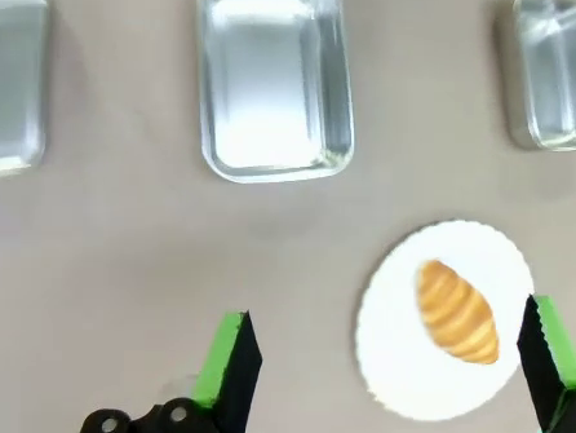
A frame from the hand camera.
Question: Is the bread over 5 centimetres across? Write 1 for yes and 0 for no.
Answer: 1

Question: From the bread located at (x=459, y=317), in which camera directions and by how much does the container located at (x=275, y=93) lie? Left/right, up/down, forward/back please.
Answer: left: 18.0 centimetres / up: 21.9 centimetres / back: 1.8 centimetres

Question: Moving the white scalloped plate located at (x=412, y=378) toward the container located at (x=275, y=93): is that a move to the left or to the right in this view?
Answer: left

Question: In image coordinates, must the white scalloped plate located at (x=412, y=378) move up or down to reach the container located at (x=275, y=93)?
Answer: up

